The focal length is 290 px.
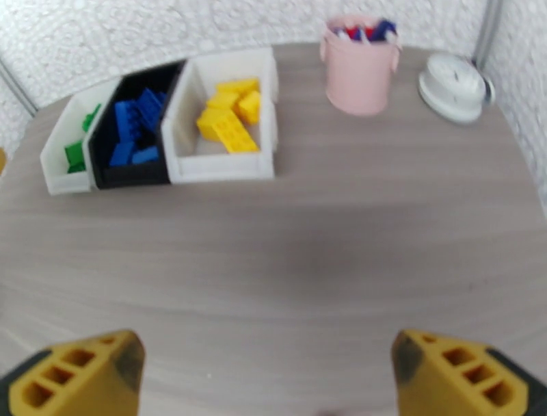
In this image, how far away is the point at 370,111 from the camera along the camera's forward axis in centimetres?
35.7

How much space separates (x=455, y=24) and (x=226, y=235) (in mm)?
590

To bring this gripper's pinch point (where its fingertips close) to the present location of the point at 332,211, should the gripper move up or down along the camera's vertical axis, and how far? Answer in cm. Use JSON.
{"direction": "up", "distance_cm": 4.8}

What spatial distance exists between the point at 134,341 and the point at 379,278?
23.9 cm

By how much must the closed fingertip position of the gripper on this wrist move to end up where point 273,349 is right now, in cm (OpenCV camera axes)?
(0.0, 8.3, 15.9)

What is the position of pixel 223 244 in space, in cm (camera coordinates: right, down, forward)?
(-5.0, 3.6, 30.5)

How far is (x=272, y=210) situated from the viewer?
315 millimetres

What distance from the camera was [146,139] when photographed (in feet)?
1.303

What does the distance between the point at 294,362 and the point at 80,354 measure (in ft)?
0.706

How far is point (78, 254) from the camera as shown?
327 millimetres

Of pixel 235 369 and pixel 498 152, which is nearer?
pixel 235 369

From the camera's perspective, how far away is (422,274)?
25.8cm

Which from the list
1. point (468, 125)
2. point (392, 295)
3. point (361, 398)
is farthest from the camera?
point (468, 125)

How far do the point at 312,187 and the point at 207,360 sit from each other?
8.58 inches

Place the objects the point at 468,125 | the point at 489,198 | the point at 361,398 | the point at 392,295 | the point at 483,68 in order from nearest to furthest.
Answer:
the point at 361,398, the point at 392,295, the point at 489,198, the point at 468,125, the point at 483,68

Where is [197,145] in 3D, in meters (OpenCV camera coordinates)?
(-0.099, -0.087, 0.370)

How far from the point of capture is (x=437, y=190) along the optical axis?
0.296 metres

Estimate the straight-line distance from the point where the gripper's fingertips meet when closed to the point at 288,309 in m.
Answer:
0.181

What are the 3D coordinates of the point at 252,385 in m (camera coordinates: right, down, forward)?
(-0.017, 0.167, 0.235)

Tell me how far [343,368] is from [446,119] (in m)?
0.357

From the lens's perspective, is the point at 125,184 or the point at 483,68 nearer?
the point at 125,184

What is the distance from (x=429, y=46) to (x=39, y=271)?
2.739 feet

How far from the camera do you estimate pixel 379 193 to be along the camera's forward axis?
306mm

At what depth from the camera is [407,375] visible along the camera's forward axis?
3.04 inches

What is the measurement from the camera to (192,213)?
32.8 cm

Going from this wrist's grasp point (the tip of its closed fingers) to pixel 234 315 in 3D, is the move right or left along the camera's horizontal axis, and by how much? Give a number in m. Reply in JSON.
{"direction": "left", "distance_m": 0.038}

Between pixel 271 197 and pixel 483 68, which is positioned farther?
pixel 483 68
